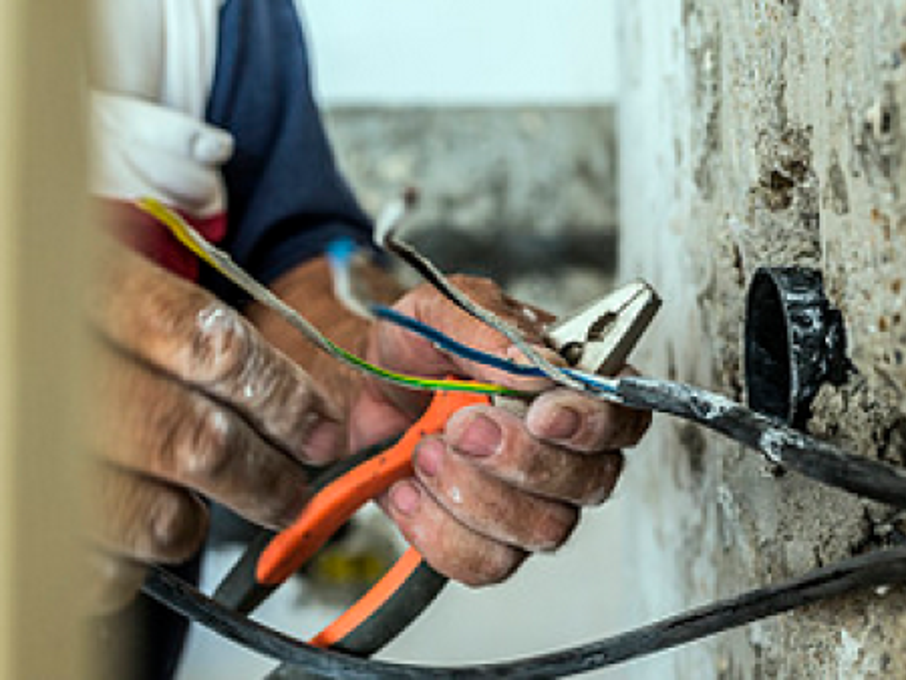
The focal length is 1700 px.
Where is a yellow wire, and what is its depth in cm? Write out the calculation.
Position in the image: (292, 314)
Endpoints: (135, 202), (514, 391)
Span in pixels = √((514 − 135)² + (391 − 202)²) = 424 px
Actual span ≈ 13.4 cm
Depth = focal length × actual span ÷ span in pixels = 1700 × 13.4 ÷ 424 = 53.7 cm
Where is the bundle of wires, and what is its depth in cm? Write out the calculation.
Position in the image: (379, 310)
Endpoints: (137, 202), (609, 391)
Span in pixels = √((609 − 137)² + (391 − 202)²) = 508 px
Actual span ≈ 16.0 cm
Depth = focal length × actual span ÷ span in pixels = 1700 × 16.0 ÷ 508 = 53.5 cm
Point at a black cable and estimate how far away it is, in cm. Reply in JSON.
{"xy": [778, 443], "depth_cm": 54.4}
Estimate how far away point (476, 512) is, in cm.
77.4
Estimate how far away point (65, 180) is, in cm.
41.5
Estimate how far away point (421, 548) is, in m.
0.798
